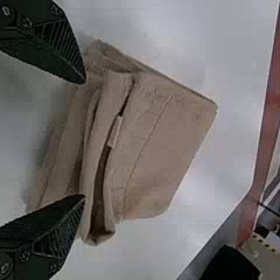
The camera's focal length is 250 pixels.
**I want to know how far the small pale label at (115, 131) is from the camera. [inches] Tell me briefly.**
Roughly 8.6 in from the viewpoint.

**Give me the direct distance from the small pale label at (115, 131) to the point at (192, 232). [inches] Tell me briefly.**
Somewhere around 19.7 in.

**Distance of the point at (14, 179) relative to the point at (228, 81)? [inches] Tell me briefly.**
Approximately 12.8 in.

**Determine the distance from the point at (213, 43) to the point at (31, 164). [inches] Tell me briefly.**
~10.2 in

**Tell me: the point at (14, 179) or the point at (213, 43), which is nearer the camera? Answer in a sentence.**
The point at (14, 179) is closer to the camera.

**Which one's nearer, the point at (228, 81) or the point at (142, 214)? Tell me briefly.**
Should be the point at (142, 214).

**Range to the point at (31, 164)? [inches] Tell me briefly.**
Roughly 9.5 in from the viewpoint.

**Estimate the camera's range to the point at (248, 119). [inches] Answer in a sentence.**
The point at (248, 119) sits about 21.1 in away.

